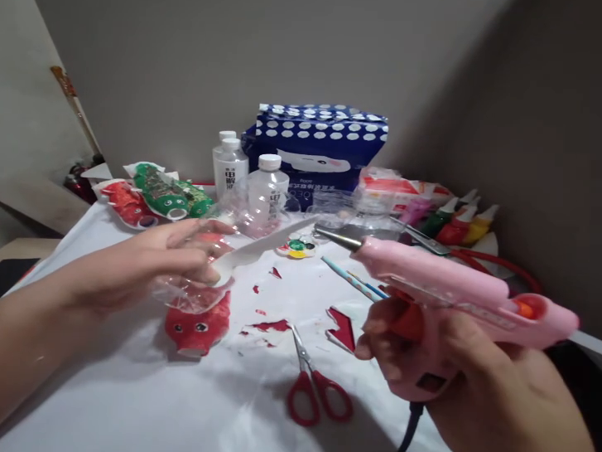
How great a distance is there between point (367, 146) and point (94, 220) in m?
0.547

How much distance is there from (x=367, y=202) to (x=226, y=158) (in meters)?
0.296

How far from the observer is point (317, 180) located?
1.711 ft

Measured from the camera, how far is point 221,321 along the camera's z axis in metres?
0.261

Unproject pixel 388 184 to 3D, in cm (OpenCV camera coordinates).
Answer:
(16.5, -10.8, 54.1)

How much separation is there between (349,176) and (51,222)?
1.976m

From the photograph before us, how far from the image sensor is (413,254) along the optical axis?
0.147 metres

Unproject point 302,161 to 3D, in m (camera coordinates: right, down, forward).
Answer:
(0.001, -0.163, 0.490)

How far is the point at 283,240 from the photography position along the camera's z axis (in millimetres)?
170

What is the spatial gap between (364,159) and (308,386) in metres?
0.414

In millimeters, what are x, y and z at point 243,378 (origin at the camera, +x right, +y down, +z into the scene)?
(-58, 198, 259)

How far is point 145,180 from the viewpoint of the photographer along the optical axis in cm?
41.6

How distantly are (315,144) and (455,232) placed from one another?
29.1 centimetres

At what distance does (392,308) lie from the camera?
7.03 inches

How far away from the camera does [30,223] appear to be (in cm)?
137.5

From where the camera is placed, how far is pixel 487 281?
148 millimetres

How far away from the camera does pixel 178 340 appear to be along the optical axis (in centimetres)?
23.8

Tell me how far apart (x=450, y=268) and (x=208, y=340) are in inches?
8.84
